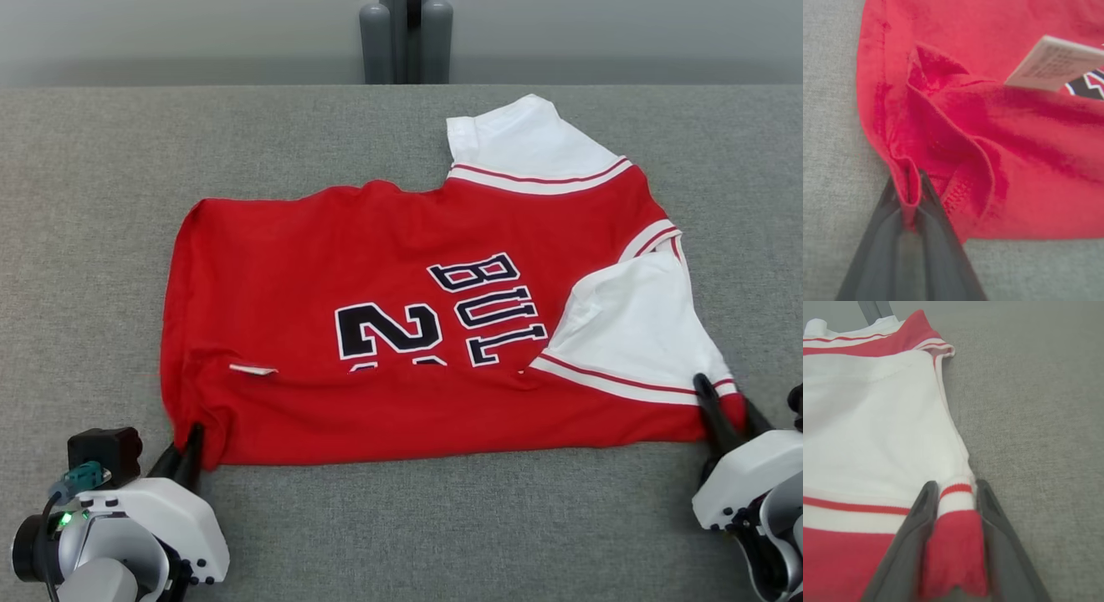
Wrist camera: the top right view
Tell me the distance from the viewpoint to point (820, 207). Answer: 3.0 inches
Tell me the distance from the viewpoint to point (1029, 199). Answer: 4.2 inches
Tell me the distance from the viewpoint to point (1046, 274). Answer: 3.9 inches
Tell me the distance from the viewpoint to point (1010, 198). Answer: 4.0 inches
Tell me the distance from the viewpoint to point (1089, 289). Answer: 4.0 inches
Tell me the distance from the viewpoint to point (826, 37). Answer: 4.8 inches
